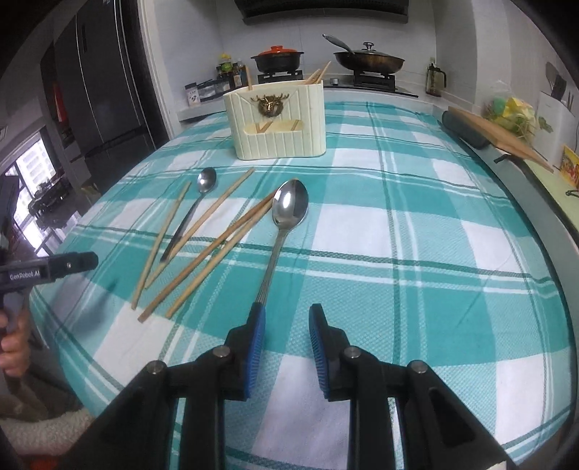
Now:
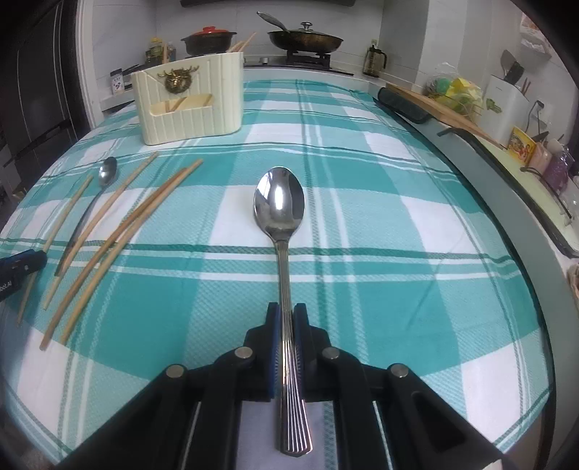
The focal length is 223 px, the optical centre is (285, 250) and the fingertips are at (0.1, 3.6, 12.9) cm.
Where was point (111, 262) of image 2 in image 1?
[223, 256]
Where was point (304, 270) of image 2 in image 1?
[385, 275]
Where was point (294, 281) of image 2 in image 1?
[377, 282]
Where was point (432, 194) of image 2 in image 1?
[487, 219]
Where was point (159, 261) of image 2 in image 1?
[269, 258]
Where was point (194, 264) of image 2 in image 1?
[301, 263]
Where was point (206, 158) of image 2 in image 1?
[301, 177]
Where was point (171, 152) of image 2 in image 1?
[266, 168]
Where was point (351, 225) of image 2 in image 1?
[421, 243]
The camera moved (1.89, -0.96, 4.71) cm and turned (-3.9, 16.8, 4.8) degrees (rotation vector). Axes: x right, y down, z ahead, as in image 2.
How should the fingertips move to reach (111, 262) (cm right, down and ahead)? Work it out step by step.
Match in image 1: (223, 256)
Lens distortion: too large to triangulate
Estimated depth: about 13.4 cm
Right of the camera: about -13.5 cm
Down from the camera: about 1.0 cm
From the fingertips = (right, down, depth) - fingertips = (-13.5, 1.0, 13.4) - (0.1, 3.6, 12.9) = (-13.6, -2.6, 0.5) cm
Between the fingers? no
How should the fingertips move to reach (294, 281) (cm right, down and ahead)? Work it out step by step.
Match in image 1: (377, 282)
Lens distortion: too large to triangulate
Estimated depth: about 13.9 cm
Right of the camera = (x - centre x) * depth / focal length = (294 - 285) * 13.9 / 223 = 0.6 cm
Down from the camera = (y - centre y) * depth / focal length = (281 - 250) * 13.9 / 223 = 1.9 cm
From the fingertips = (right, down, depth) - fingertips = (0.6, 1.9, 13.9) - (0.1, 3.6, 12.9) = (0.5, -1.7, 1.0) cm
Between the fingers? maybe
